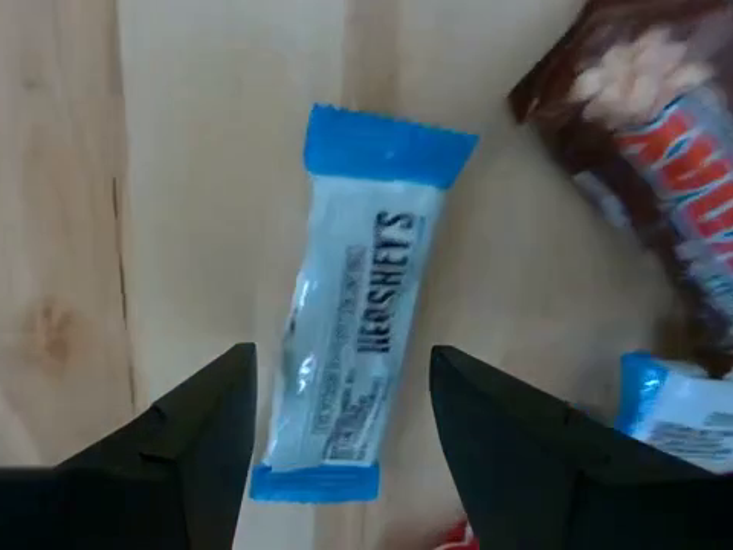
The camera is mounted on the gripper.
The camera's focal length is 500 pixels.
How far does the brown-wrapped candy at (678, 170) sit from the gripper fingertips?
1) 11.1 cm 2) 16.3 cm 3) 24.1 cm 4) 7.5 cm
4
